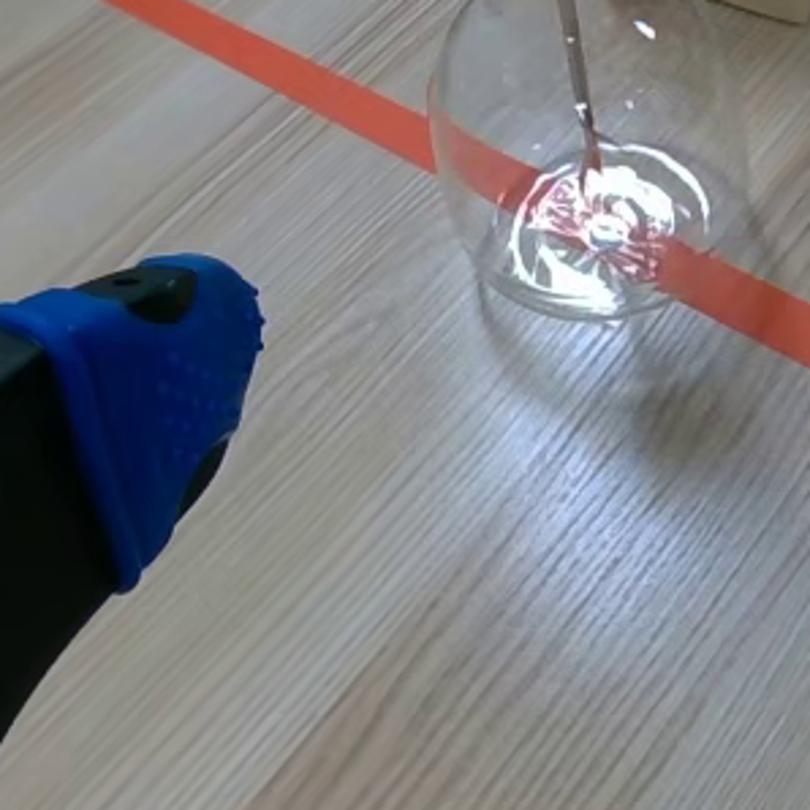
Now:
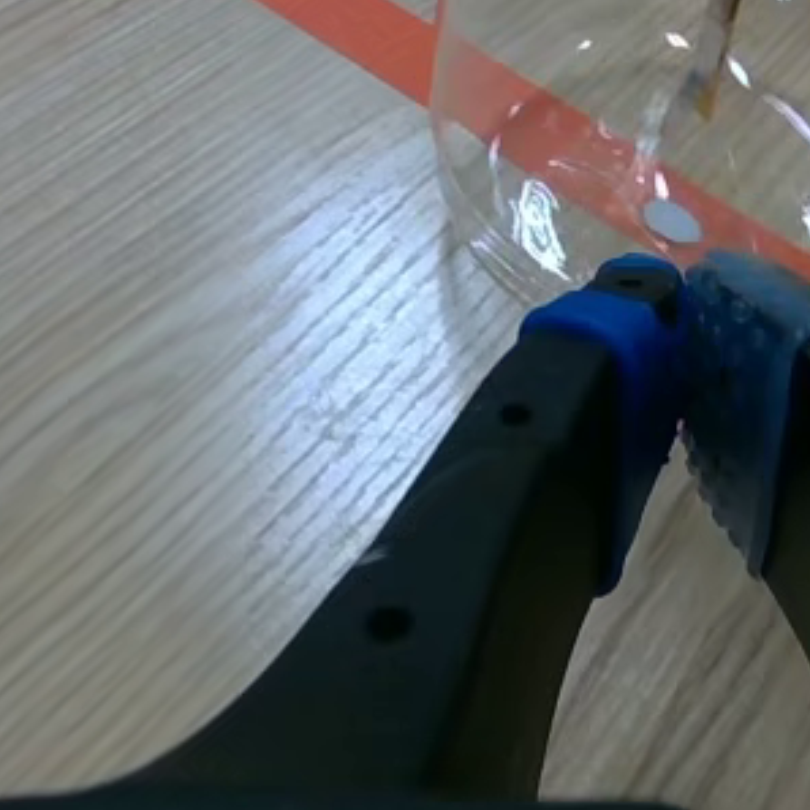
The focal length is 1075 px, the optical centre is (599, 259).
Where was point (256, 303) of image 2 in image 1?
[376, 313]
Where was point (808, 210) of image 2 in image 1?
[683, 211]
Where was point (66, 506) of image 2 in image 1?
[290, 425]
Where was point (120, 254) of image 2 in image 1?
[306, 297]
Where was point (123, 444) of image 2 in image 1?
[314, 392]
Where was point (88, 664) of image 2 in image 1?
[305, 494]
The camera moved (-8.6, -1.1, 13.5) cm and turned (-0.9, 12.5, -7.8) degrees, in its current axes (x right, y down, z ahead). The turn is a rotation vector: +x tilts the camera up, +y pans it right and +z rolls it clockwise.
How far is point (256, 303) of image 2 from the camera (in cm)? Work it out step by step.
Match in image 1: (376, 313)
Lens distortion: small
Without the rotation = (376, 313) rotated by (0.9, -12.5, 7.8) degrees = (112, 250)
Disparity in x = 112 - 256 = -144 px
Pixels from centre = 112 - 599 = -487 px
Depth = (focal length * move right - pixels from centre * move ahead) / disparity = (1075 * (-8.6) - (-487) * 13.5) / (-144) = (-9245 - (-6574.5)) / (-144) = -2670.5 / (-144) = 18.5 cm
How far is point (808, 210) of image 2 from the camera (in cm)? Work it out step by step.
Match in image 1: (683, 211)
Lens distortion: small
Without the rotation = (683, 211) rotated by (0.9, -12.5, 7.8) degrees = (455, 190)
Disparity in x = 455 - 808 = -353 px
Pixels from centre = 455 - 599 = -144 px
Depth = (focal length * move right - pixels from centre * move ahead) / disparity = (1075 * (-8.6) - (-144) * 13.5) / (-353) = (-9245 - (-1944)) / (-353) = -7301 / (-353) = 20.7 cm
